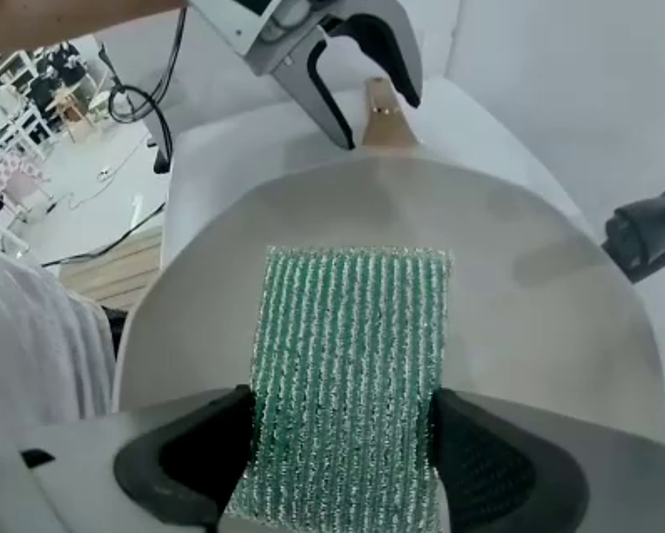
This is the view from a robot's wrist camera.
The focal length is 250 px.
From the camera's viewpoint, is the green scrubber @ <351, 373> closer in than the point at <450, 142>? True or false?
True.
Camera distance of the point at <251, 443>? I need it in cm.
8.0 centimeters.
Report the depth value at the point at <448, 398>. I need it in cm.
7.2 centimeters.
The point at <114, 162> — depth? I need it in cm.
161.7 centimeters.
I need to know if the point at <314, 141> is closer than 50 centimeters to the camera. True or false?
True.
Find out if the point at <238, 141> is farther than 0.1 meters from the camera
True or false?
True.
